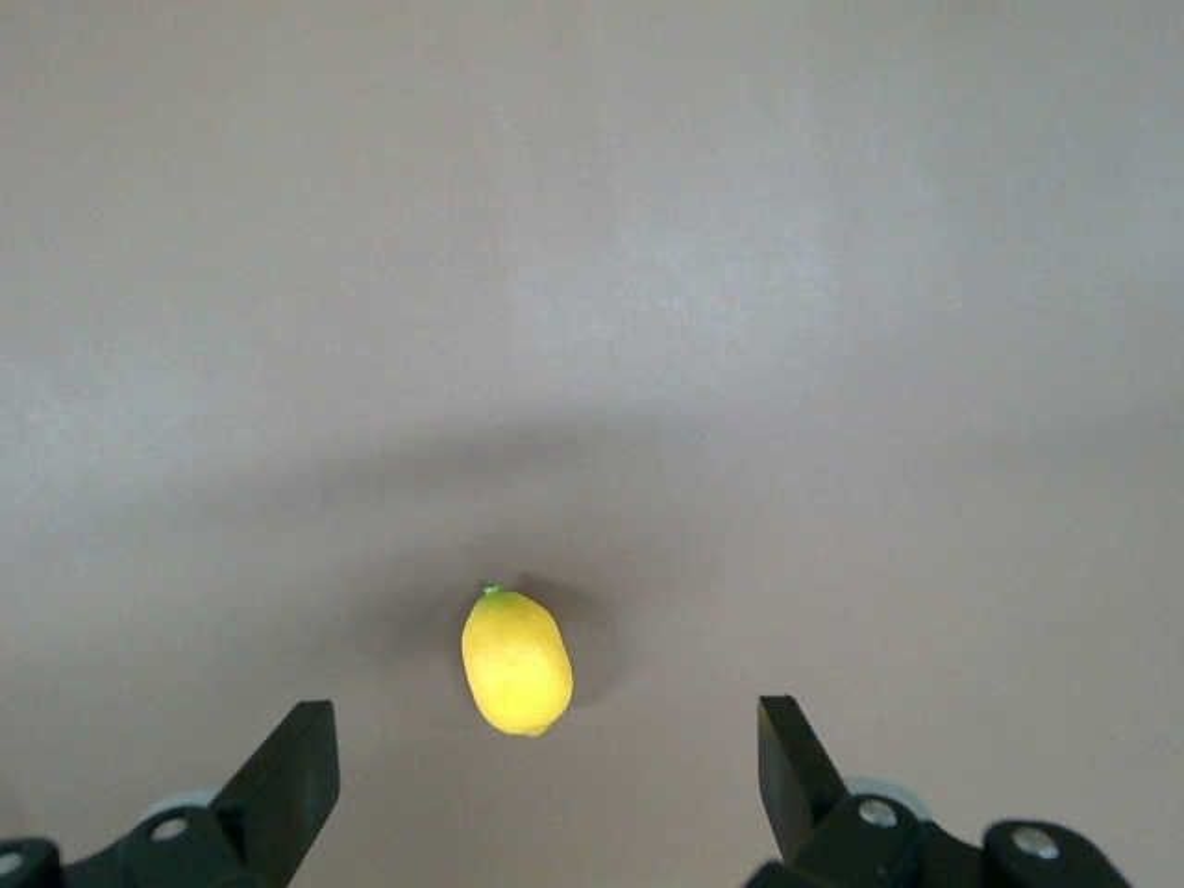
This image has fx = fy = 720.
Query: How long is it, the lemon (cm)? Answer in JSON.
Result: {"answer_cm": 9.1}
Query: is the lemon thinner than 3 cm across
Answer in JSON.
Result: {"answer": false}
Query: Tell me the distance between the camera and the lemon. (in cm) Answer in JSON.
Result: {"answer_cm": 41.4}
